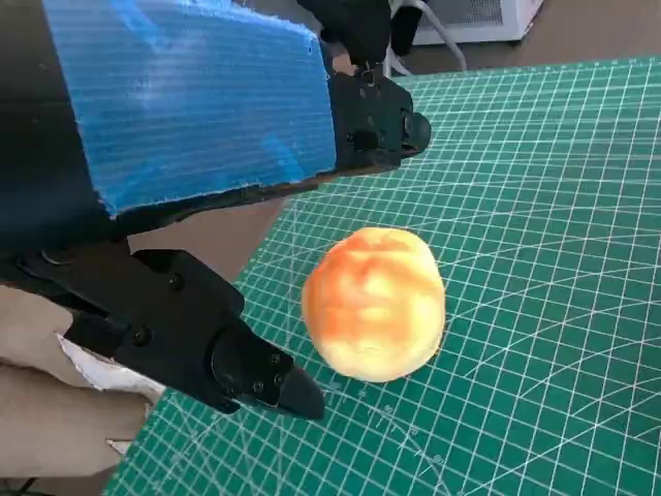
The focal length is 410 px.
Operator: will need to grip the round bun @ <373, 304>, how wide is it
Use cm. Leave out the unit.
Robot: 6.9
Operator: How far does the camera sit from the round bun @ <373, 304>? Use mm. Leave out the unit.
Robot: 180
